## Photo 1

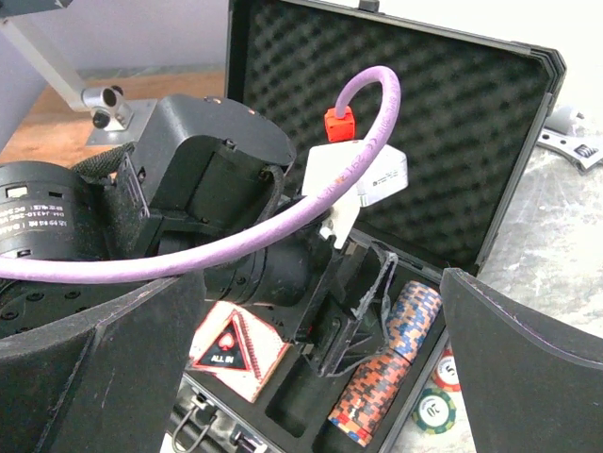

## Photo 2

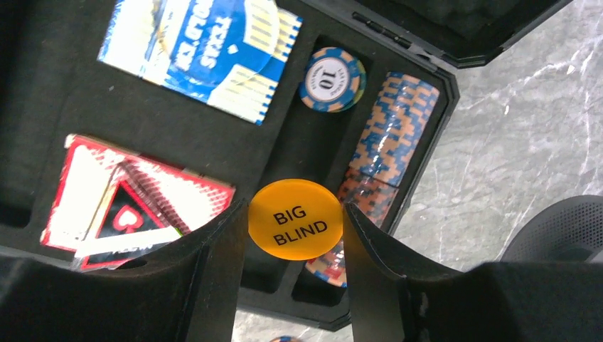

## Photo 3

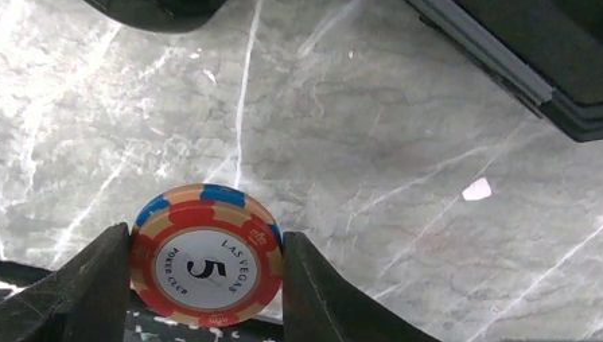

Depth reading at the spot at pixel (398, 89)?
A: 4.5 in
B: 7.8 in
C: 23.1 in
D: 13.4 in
B
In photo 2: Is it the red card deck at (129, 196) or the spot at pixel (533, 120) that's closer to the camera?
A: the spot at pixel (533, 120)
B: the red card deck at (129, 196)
B
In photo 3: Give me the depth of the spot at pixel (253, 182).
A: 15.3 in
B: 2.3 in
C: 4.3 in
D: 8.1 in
D
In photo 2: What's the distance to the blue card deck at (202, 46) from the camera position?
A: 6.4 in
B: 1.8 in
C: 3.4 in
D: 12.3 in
A
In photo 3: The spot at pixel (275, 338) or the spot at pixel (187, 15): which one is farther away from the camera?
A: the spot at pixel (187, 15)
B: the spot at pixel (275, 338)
B
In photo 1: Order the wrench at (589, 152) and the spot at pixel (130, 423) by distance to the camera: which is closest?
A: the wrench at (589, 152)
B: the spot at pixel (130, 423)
B
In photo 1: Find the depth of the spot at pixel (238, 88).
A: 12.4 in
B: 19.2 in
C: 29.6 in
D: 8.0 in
B
